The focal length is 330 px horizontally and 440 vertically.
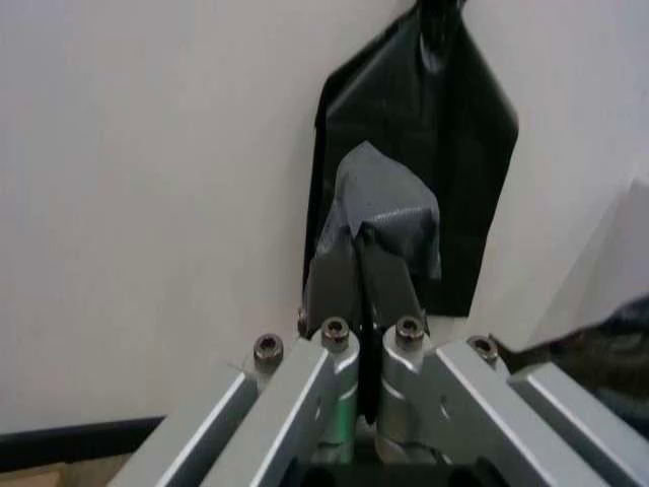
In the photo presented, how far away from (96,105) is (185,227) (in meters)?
0.146

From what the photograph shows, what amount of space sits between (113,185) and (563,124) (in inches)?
27.38

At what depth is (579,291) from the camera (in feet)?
2.320

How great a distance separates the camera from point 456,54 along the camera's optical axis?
0.446 meters

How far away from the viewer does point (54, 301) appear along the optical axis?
1.434 feet

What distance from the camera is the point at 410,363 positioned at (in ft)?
0.274

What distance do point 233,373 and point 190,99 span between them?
1.274ft

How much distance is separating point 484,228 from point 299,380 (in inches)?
21.33

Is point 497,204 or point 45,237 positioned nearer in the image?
point 45,237

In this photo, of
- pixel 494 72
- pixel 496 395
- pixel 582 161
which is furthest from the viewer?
pixel 582 161

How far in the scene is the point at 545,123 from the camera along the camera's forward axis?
545 millimetres

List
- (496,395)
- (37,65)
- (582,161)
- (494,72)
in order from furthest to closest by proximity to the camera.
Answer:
1. (582,161)
2. (494,72)
3. (37,65)
4. (496,395)

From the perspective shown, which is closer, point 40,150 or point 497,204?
point 40,150

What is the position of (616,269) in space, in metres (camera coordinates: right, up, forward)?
(0.596, -0.033, 0.660)

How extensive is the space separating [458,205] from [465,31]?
18.6cm

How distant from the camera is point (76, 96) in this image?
1.228ft

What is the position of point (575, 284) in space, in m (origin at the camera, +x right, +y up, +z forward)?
(0.541, -0.059, 0.695)

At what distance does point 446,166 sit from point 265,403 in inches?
18.88

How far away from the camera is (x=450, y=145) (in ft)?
1.578

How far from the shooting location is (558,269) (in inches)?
26.26

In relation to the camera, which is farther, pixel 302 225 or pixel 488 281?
pixel 488 281

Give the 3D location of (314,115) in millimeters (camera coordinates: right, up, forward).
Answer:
(-8, 135, 450)

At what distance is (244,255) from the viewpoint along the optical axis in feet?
1.601
